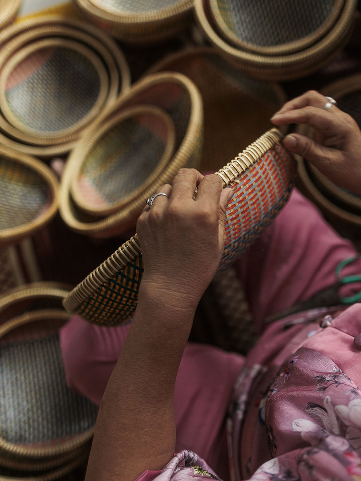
Depth estimate for the woven basket @ [242, 228], please.
=> It's 52.2 cm away.
What's the end-to-end length of the woven basket @ [242, 228]?
=> I'd guess 23.0 cm.
